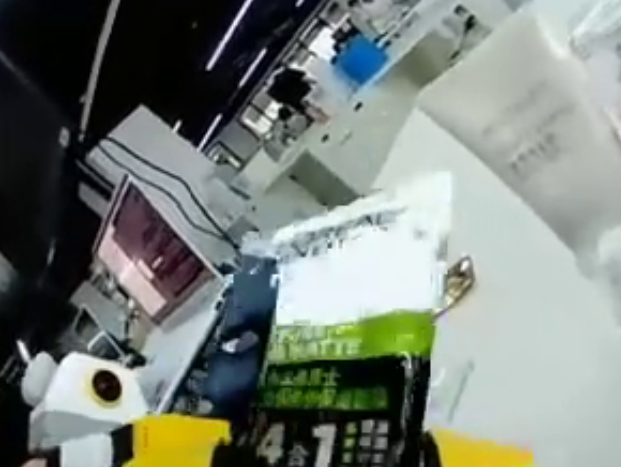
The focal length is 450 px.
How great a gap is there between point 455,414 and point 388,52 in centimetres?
296.6

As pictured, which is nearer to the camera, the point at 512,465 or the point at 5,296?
the point at 512,465

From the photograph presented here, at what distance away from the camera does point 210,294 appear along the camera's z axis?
2.368 feet

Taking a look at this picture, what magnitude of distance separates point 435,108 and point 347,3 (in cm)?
569.9

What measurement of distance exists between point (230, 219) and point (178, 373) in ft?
11.665

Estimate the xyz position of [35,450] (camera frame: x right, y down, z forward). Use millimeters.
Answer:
(-174, 136, 220)

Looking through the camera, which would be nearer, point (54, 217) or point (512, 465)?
point (512, 465)

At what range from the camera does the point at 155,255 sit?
75.6 cm

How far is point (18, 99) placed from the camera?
49.8cm

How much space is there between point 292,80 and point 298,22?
2077 mm

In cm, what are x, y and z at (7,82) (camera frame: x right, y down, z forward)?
(-41.3, -20.5, 48.6)

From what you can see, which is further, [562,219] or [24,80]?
[24,80]

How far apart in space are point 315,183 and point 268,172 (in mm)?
420

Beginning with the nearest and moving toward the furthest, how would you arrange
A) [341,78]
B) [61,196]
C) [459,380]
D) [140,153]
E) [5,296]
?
[459,380]
[61,196]
[5,296]
[341,78]
[140,153]

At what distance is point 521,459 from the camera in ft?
0.280

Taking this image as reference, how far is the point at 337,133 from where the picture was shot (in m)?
2.963

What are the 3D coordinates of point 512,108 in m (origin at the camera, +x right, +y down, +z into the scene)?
(0.074, -0.046, 0.149)

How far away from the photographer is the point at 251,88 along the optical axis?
5.382 metres

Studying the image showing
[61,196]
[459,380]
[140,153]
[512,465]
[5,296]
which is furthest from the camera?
[140,153]

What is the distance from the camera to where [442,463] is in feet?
0.287

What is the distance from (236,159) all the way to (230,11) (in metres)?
1.788

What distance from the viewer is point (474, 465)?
0.280 ft

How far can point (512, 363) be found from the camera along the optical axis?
0.280 metres
